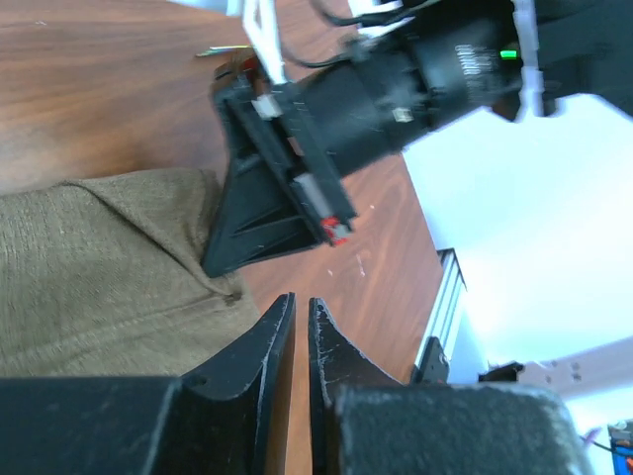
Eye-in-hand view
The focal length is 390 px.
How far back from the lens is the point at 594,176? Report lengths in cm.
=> Its depth is about 53.0 cm.
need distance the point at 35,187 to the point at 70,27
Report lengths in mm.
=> It comes to 93 mm.
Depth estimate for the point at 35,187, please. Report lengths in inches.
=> Maybe 7.2 in.
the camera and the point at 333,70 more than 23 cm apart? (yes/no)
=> No
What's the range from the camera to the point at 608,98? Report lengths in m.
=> Roughly 0.160 m from the viewpoint.
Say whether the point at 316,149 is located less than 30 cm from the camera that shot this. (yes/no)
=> Yes
